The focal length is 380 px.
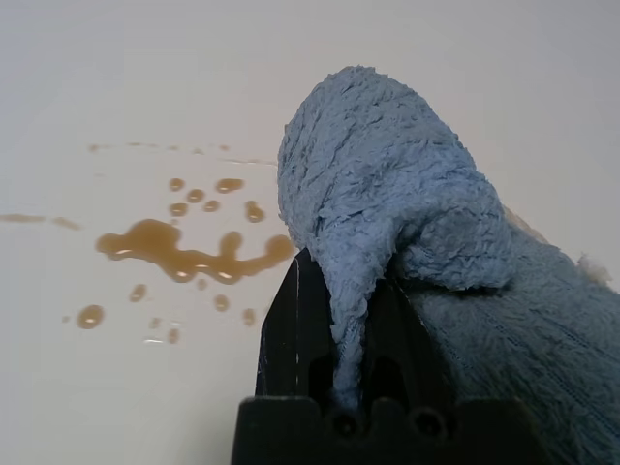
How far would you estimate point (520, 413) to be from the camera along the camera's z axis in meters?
0.063

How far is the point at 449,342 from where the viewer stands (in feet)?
0.324

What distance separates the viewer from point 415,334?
3.30 inches

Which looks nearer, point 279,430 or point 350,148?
point 279,430

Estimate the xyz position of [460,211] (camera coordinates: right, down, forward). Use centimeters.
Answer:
(4.0, -0.5, 9.7)

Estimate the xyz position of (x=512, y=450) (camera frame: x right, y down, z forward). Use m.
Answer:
(0.031, 0.033, 0.057)

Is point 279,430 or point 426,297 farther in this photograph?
point 426,297

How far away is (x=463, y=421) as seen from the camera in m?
0.061

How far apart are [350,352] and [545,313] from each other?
53 mm

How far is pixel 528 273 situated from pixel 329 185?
0.061 meters

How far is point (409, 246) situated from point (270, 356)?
47 millimetres

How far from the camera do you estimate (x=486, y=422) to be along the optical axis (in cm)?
6.1

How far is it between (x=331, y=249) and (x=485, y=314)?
0.146 feet

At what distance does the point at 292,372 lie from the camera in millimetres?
75

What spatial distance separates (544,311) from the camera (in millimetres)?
98

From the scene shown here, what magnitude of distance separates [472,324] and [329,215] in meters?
0.047

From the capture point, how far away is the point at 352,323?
8.9cm

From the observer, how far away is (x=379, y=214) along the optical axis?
9.6 centimetres

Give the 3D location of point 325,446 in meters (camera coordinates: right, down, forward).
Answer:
(0.003, 0.032, 0.057)

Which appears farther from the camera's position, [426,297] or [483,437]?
[426,297]

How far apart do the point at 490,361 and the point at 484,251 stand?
0.092ft
